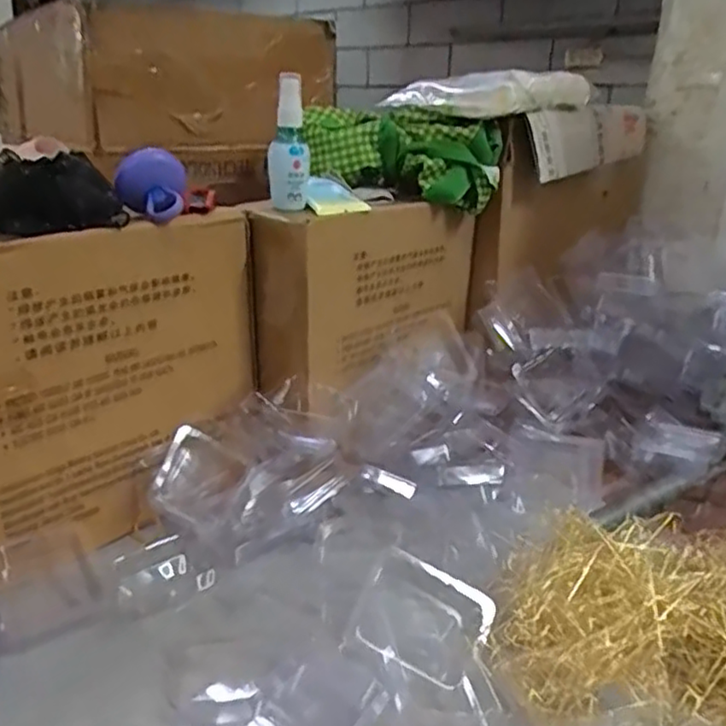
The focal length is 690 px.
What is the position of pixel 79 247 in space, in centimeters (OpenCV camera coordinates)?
(-21.6, -8.8, 52.4)

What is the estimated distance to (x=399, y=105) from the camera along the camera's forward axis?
0.760 meters

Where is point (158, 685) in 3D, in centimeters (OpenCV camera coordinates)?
(-13.9, 21.9, 46.6)

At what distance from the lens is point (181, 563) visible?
23.58 inches

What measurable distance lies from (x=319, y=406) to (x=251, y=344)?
9.0 centimetres

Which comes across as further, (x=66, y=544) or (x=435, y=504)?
(x=435, y=504)

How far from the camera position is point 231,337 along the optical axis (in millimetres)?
654

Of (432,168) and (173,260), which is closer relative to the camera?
(173,260)

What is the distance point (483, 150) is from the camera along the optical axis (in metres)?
0.741

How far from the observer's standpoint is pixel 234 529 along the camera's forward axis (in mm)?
620

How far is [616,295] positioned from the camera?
2.671 ft

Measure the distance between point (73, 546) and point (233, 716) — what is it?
21.4cm

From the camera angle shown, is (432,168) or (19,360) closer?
(19,360)

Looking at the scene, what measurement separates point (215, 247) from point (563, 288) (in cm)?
47.9

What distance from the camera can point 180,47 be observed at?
0.775 metres

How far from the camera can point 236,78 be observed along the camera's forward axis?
0.832m

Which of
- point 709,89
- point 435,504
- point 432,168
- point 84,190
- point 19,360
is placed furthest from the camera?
point 709,89

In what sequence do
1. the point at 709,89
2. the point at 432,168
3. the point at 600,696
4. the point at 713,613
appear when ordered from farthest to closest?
the point at 709,89, the point at 432,168, the point at 713,613, the point at 600,696

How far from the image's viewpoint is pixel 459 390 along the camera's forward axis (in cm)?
71.2

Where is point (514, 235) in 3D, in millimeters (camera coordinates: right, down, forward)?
(185, -156, 837)

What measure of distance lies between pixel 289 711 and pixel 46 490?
0.886 feet

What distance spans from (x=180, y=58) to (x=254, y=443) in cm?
45.5

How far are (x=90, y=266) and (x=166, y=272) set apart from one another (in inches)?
2.90
